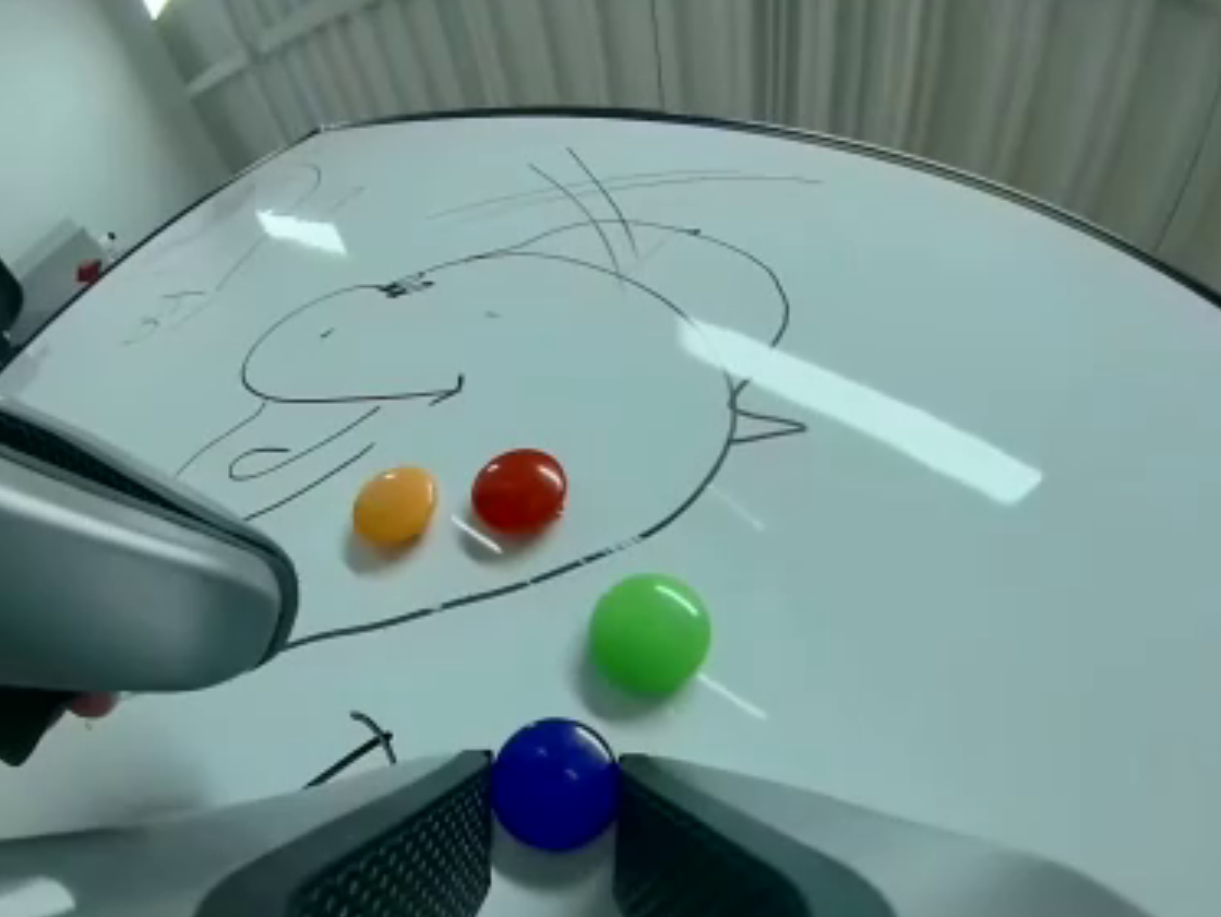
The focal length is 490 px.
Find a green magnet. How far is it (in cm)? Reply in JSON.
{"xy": [649, 636], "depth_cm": 11.3}
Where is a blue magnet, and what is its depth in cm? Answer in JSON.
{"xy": [554, 781], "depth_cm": 10.3}
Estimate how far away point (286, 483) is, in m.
0.175
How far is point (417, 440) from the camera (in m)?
0.174
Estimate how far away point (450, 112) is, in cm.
45.6
